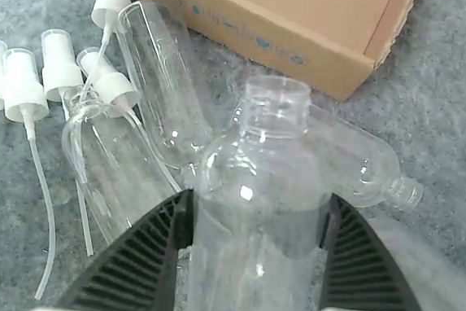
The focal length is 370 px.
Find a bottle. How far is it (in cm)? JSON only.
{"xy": [119, 177], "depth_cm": 22.4}
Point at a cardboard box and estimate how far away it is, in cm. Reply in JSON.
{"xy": [316, 14], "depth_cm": 25.4}
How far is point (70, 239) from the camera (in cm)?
21.5
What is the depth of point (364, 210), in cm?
22.3
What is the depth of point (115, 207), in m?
0.219
